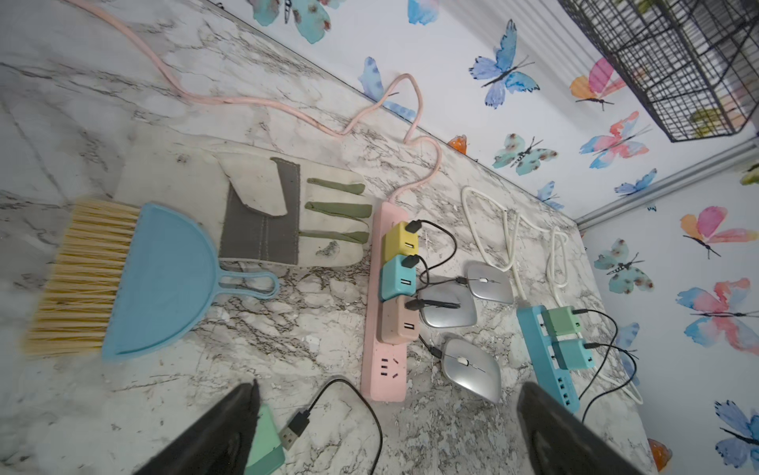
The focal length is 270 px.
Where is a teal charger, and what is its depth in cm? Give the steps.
Pixel: (399, 271)
Endpoints: (380, 277), (416, 279)
Size in pixels = √((416 - 380)² + (279 - 277)²) = 36 px
Physical size ≈ 4.0 cm
Depth = focal length × physical size / size in pixels = 270 × 4.0 / 36 = 30.0 cm
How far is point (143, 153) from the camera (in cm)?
25.7
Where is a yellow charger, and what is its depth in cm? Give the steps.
Pixel: (399, 241)
Endpoints: (382, 246), (417, 235)
Size in pixels = √((417 - 382)² + (246 - 235)²) = 37 px
Physical size ≈ 4.5 cm
Depth = focal length × physical size / size in pixels = 270 × 4.5 / 37 = 32.8 cm
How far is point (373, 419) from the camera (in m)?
0.28
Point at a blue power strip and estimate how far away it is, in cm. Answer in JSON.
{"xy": [554, 378], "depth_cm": 42.9}
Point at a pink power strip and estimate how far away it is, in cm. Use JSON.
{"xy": [383, 370], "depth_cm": 28.2}
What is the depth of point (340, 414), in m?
0.27
